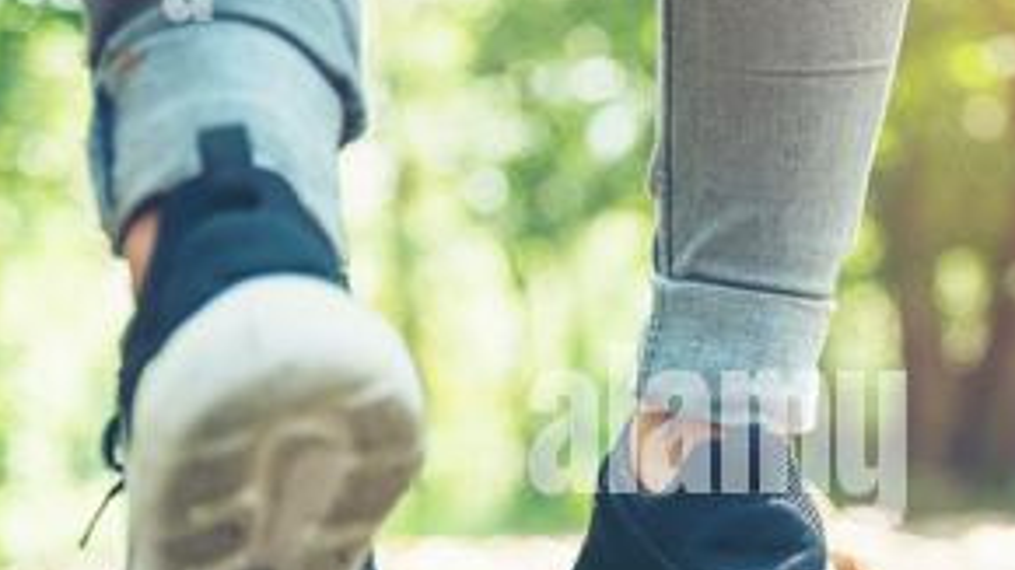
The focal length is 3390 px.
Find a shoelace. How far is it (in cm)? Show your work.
Pixel: (113, 466)
Edge pixels: (85, 547), (117, 414)
Apparent size = sqrt((117 - 85)^2 + (547 - 414)^2) = 137 px
True size: about 5.5 cm
Depth = focal length * true size / apparent size = 3390 * 5.5 / 137 = 136.1 cm
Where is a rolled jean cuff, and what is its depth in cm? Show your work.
Pixel: (208, 99)
Edge pixels: (96, 120), (341, 113)
Apparent size = sqrt((341 - 96)^2 + (120 - 113)^2) = 245 px
True size: about 9.1 cm
Depth = focal length * true size / apparent size = 3390 * 9.1 / 245 = 125.9 cm
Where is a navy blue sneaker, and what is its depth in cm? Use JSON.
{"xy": [250, 470], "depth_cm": 116.3}
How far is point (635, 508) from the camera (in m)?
1.554
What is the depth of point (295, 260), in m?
1.197
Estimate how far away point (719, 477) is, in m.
1.534
